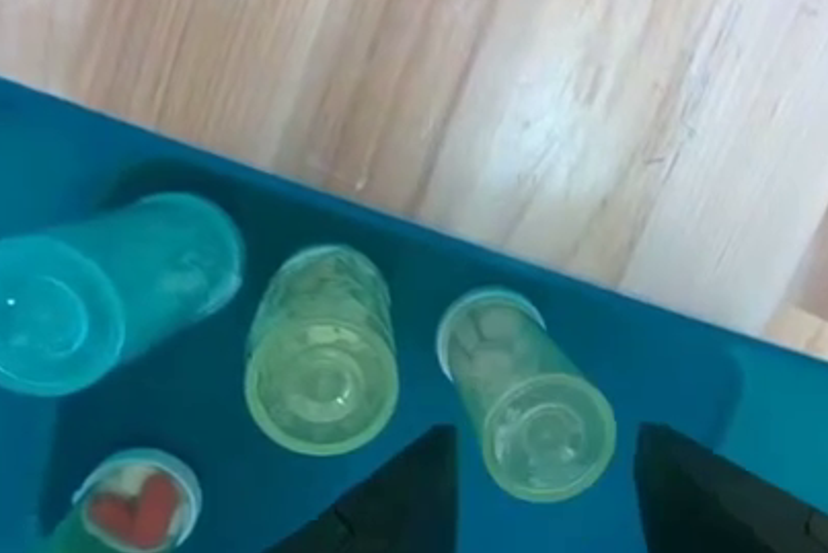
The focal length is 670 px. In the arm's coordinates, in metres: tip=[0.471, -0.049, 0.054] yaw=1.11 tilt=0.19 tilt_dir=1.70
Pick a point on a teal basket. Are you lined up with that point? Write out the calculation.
Teal basket: at (812, 434)
Going straight down, the gripper lands at: (552, 449)
Gap right in the picture ≈ 0.076 m
Gap up in the picture ≈ -0.019 m, ignoring height (the point only appears above the landing spot because of the viewpoint)
Picture right, in the arm's axes = (cos(yaw), sin(yaw)) = (cos(1.11), sin(1.11)) = (0.445, 0.896)
Picture up, in the arm's axes = (-sin(yaw), cos(yaw)) = (-0.896, 0.445)
Move = gap right × picture right + gap up × picture up = 0.076 × (0.445, 0.896) + (-0.019) × (-0.896, 0.445) = (0.051, 0.060) m
Goal = tip + move = (0.471, -0.049) + (0.051, 0.060) = (0.522, 0.011) m
Length of the move = √(0.051² + 0.060²) = 0.079 m
Lined up (within 0.02 m)? 0.079 ≥ 0.02, so no
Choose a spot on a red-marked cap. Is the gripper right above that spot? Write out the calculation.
Red-marked cap: at (134, 506)
Going straight down, the gripper lands at: (552, 449)
Gap right in the picture ≈ -0.085 m
Gap up in the picture ≈ -0.033 m
Picture right, in the arm's axes = (cos(yaw), sin(yaw)) = (cos(1.11), sin(1.11)) = (0.445, 0.896)
Picture up, in the arm's axes = (-sin(yaw), cos(yaw)) = (-0.896, 0.445)
Move = gap right × picture right + gap up × picture up = -0.085 × (0.445, 0.896) + (-0.033) × (-0.896, 0.445) = (-0.008, -0.091) m
Goal = tip + move = (0.471, -0.049) + (-0.008, -0.091) = (0.463, -0.140) m
Length of the move = √((-0.008)² + (-0.091)²) = 0.091 m
Lined up (within 0.02 m)? 0.091 ≥ 0.02, so no
